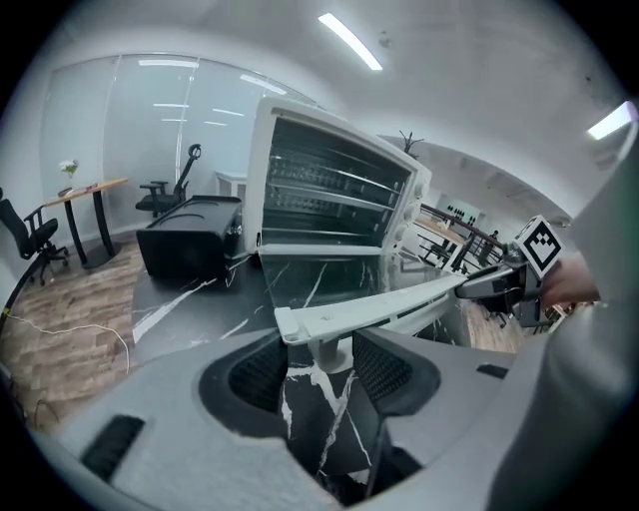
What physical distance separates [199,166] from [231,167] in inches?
19.18

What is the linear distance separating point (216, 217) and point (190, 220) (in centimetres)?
5.0

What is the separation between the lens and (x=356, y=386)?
0.130 meters

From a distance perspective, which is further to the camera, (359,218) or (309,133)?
(359,218)

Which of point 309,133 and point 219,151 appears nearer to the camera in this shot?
point 309,133

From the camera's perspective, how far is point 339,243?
0.390 metres

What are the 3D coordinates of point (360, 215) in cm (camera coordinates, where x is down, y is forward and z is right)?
(-12.3, 45.5, 13.0)

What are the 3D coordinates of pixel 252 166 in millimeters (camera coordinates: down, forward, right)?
(-126, 187, -96)

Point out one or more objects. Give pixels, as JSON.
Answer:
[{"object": "handle post", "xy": [329, 352]}]

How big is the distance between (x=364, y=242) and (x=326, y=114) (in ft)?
1.045

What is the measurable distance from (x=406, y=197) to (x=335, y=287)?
0.924 ft

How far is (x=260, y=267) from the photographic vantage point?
0.888 ft

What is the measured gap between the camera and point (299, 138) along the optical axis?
226 millimetres

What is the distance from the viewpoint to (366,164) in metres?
0.315

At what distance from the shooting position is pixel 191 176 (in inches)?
63.00

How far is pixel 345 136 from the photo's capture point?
211 millimetres

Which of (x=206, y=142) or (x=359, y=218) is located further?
(x=206, y=142)

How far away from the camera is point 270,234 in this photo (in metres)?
0.307
